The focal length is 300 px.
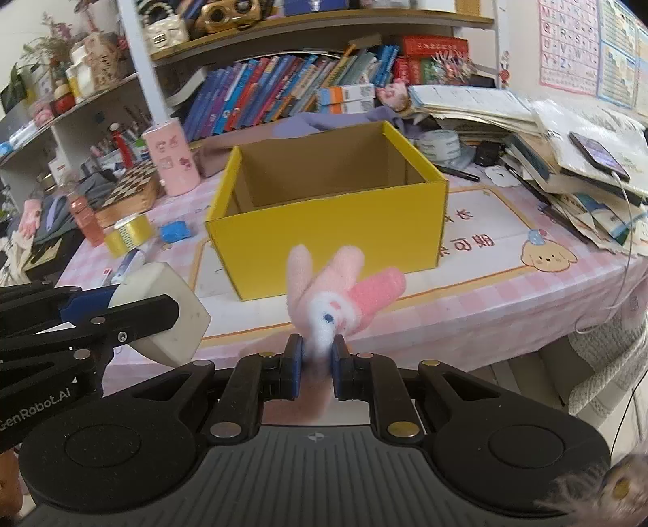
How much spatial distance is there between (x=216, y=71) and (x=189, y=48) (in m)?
0.114

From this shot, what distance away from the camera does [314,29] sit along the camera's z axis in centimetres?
68.7

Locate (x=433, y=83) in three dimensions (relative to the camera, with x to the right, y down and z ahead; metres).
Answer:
(0.333, -0.516, 0.673)

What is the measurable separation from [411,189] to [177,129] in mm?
519

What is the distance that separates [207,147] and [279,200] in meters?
0.330

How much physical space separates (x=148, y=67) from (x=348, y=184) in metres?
0.594

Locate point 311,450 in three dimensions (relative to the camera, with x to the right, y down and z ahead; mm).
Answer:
(0, 34, 49)

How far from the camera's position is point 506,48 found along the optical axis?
1.779 feet

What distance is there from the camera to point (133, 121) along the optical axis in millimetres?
813

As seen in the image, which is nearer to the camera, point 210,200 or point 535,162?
point 535,162

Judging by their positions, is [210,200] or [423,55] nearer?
[210,200]

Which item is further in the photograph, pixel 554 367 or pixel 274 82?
pixel 554 367

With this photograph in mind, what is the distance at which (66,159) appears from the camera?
27.91 inches

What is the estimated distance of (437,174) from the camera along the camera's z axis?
28.1 cm

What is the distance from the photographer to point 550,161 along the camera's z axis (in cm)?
37.5

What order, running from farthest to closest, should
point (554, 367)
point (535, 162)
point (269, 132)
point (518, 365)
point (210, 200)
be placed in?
point (518, 365) > point (554, 367) > point (269, 132) > point (210, 200) > point (535, 162)

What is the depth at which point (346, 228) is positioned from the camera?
0.297m

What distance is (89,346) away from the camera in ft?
0.305

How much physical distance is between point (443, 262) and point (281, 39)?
80.7 centimetres

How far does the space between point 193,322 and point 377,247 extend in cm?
21.4

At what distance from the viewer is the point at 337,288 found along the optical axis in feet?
0.519

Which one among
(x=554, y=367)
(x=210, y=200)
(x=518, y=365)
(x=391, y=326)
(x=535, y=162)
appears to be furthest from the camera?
(x=518, y=365)

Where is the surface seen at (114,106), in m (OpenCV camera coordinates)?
(-0.735, -0.606, 0.816)
